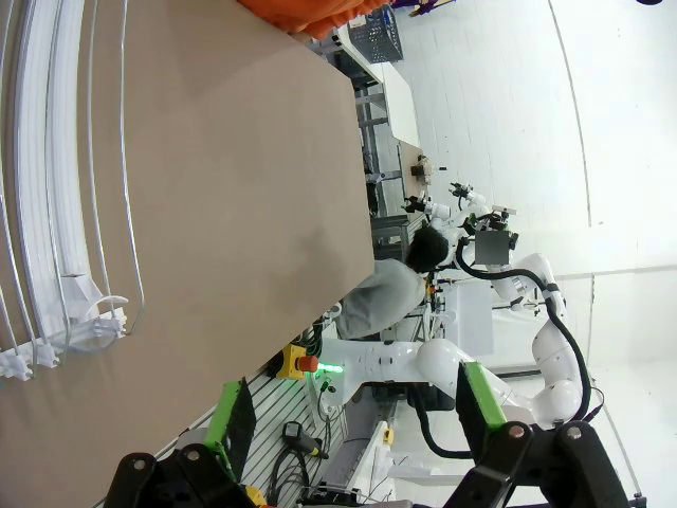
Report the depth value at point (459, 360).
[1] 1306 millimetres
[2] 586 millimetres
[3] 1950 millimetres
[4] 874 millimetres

[4]

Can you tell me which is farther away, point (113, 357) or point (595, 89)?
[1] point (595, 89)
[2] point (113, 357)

[1]

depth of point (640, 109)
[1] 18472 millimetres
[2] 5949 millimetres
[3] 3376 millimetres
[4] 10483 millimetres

[3]

